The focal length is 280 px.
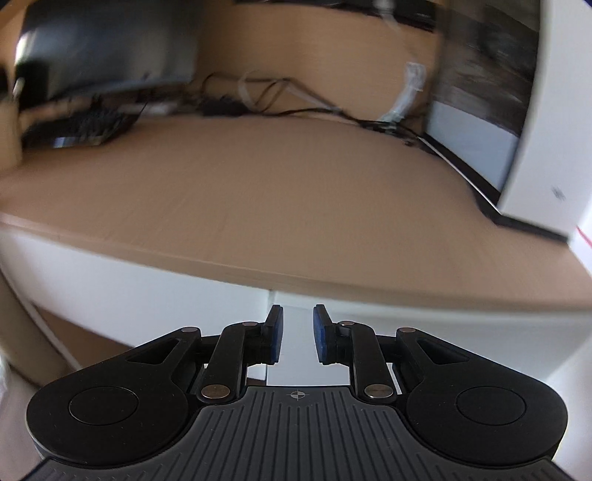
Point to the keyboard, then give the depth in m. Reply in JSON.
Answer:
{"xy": [78, 130], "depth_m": 0.403}

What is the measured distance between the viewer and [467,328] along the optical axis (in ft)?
0.67

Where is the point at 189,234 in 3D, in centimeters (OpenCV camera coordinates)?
(-9.3, -1.1, 21.9)

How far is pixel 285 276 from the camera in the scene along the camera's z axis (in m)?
0.20

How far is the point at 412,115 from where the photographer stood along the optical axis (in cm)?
59.6

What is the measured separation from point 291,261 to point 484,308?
0.17 metres

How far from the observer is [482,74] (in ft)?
0.98

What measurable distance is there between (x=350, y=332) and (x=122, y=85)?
0.73 meters

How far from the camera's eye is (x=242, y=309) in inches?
8.45

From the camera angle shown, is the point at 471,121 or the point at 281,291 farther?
the point at 471,121

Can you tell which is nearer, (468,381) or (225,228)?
(468,381)

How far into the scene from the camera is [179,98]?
61.2 centimetres

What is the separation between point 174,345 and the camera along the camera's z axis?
0.273 feet

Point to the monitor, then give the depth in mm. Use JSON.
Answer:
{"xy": [107, 48], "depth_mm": 414}

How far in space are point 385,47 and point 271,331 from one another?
68.2 centimetres

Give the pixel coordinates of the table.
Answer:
(259, 192)

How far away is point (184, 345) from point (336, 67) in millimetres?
677

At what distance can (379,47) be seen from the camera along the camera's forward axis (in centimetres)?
50.7

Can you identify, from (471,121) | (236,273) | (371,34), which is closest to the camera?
(236,273)

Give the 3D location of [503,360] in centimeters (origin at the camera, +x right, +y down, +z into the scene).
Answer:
(22.2, 12.3, 22.1)
